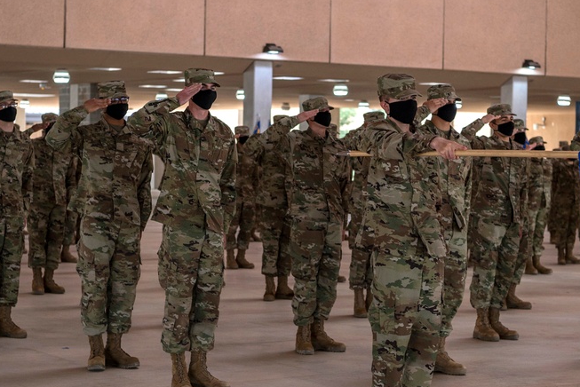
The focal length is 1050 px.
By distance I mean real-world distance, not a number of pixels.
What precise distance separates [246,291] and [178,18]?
262 inches

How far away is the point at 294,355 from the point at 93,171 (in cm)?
220

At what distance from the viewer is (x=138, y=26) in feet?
55.5

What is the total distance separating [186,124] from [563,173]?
1064cm

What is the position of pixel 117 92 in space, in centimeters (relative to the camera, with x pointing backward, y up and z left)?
(-721, 69, 118)

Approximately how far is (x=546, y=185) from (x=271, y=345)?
738 centimetres

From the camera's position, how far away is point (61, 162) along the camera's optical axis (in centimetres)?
1202

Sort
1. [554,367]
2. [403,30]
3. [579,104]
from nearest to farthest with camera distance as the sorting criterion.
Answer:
1. [554,367]
2. [403,30]
3. [579,104]

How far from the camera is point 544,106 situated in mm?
32745

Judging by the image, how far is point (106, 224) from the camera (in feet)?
23.6

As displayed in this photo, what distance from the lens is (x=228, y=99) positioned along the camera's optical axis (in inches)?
1267

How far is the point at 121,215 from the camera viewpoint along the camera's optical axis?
7.23 m

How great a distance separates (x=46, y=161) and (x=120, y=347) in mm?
5323

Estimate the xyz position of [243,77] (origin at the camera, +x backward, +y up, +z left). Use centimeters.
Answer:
(-1947, 214, 85)

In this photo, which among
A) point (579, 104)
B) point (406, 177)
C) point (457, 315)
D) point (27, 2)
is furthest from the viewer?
point (579, 104)

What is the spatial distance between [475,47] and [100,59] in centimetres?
724

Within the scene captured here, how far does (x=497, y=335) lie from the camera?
29.4ft

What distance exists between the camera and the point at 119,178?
23.8ft

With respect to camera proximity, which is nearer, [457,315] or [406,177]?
[406,177]

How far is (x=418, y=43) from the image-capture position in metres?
19.7

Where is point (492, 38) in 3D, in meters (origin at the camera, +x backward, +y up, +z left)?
(-20.65, 3.04, -3.97)

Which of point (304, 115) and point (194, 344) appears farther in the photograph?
point (304, 115)

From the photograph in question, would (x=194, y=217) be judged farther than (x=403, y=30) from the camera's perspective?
No
